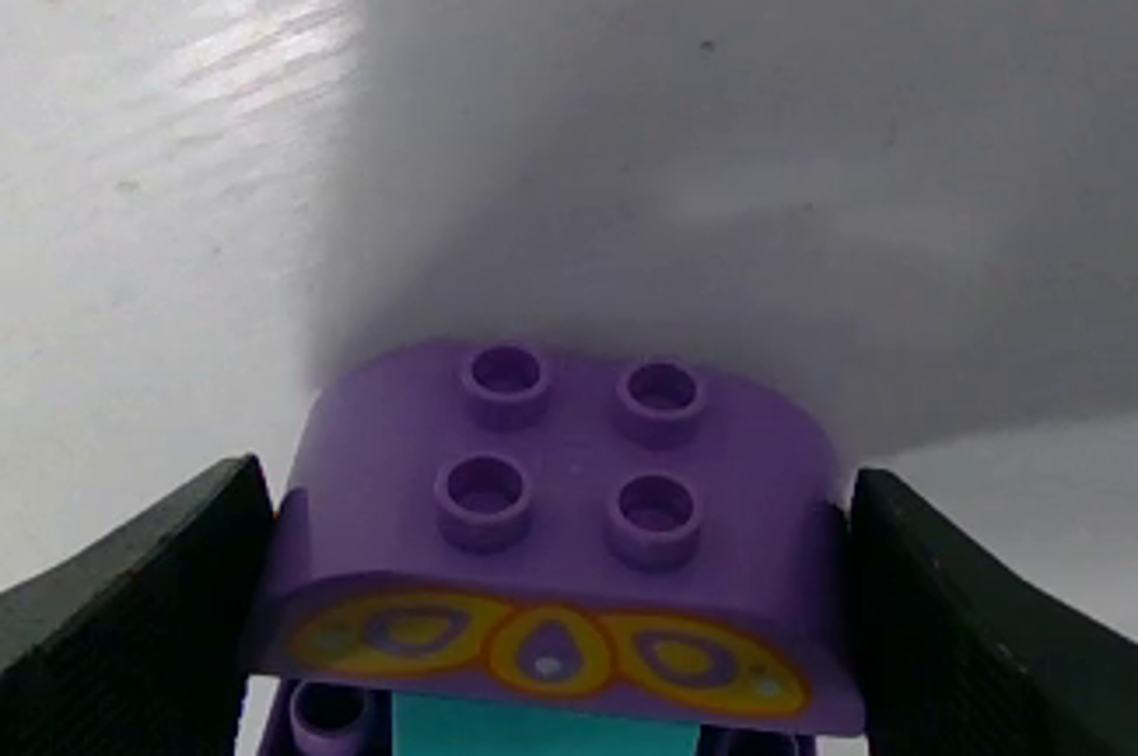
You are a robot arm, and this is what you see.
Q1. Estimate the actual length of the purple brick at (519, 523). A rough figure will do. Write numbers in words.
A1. five centimetres

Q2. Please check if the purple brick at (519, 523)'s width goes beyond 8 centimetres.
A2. no

